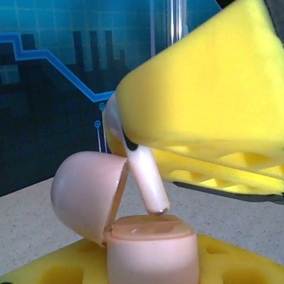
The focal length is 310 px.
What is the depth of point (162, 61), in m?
0.066
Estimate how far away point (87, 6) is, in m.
0.657
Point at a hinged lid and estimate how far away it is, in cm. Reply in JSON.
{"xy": [86, 194], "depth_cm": 6.4}
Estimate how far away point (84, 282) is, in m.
0.061
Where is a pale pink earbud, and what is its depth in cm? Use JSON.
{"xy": [148, 182], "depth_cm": 7.1}
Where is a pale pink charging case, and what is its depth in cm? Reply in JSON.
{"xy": [151, 266], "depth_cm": 5.8}
